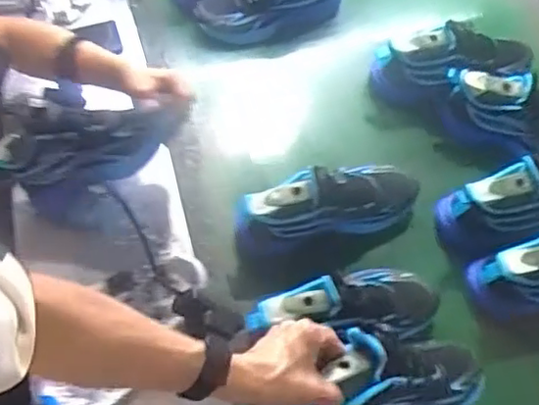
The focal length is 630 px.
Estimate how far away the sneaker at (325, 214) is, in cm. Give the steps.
Edge pixels: (237, 218), (416, 198)
Real size across the line of sight ≈ 25.9 cm
Size in the image = √((416 − 237)² + (218 − 198)²) = 180 px
Distance from the camera = focal length × real size / size in the image = 630 × 25.9 / 180 = 90.7 cm
